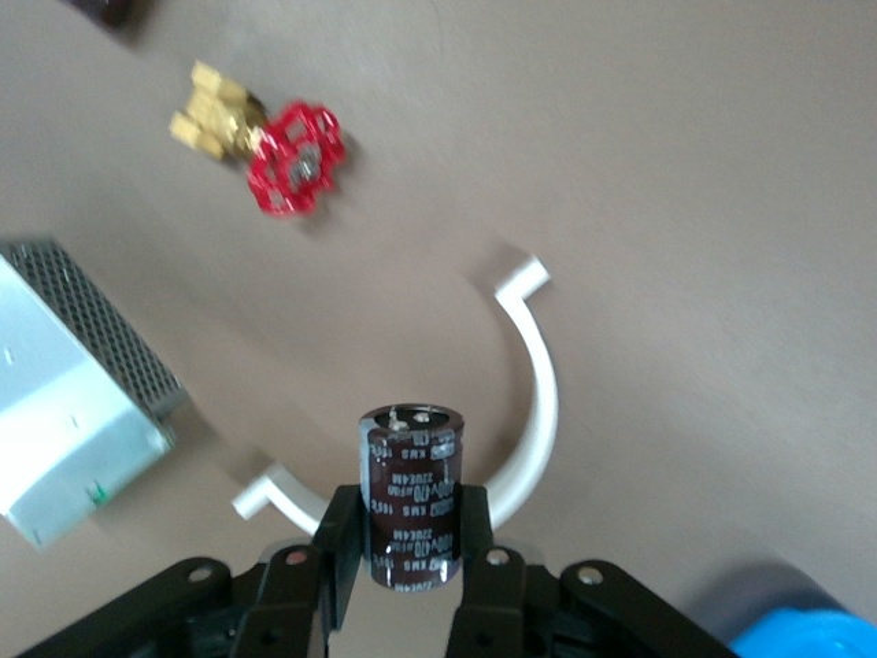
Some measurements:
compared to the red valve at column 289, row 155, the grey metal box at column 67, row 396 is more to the left in this shot.
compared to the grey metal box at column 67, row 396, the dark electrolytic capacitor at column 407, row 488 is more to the right in this shot.
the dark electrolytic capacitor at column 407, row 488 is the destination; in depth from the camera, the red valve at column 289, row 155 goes closer
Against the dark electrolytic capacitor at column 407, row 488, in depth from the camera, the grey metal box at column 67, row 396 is farther.
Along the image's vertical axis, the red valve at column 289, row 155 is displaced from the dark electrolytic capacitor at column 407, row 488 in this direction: up.
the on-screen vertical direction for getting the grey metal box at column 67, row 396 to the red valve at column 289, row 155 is up
